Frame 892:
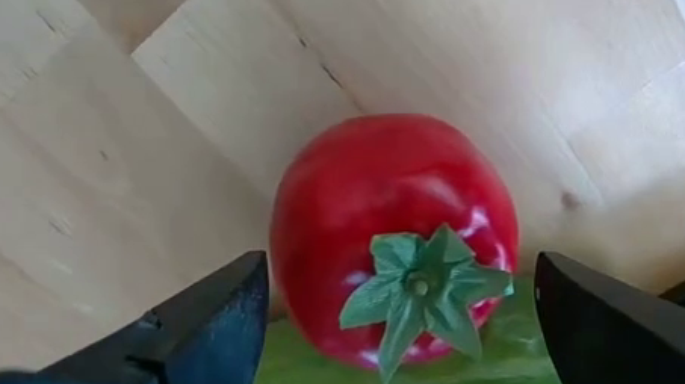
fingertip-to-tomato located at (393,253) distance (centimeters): 0.7
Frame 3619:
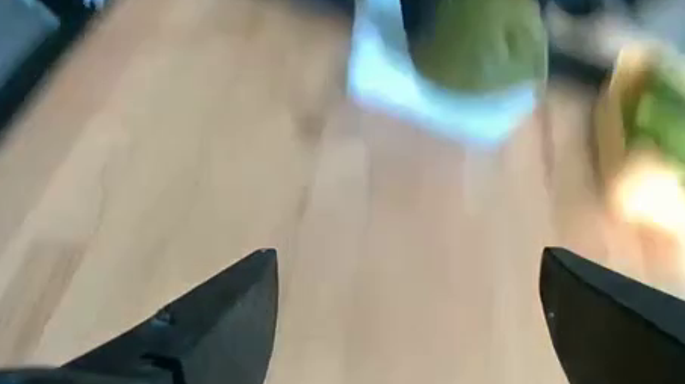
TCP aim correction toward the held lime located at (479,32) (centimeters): 3.9 to the right, 4.7 up
